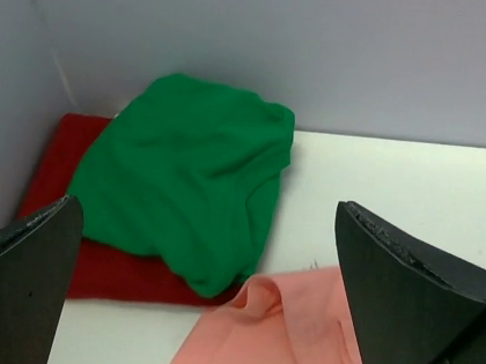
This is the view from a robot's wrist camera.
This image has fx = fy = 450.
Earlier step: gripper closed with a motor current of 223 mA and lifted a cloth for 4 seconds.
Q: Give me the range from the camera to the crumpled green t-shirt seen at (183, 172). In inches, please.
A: 15.9 in
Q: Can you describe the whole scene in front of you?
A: Three pieces of cloth lie on a white surface: a green one resting on top of a dark red one, and a salmon-pink one nearer to me. Grey walls or panels stand behind and to the left. My two black gripper fingers are visible at the left and right edges.
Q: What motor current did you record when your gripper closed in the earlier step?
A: 223 mA
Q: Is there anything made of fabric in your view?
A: Yes, there is.
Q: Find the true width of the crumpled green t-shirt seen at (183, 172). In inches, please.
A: 7.3 in
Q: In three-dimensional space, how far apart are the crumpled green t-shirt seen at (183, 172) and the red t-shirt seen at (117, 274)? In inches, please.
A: 4.1 in
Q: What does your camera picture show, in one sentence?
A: It shows green, dark red and salmon-pink cloths on a white surface, with my black gripper fingers on either side.
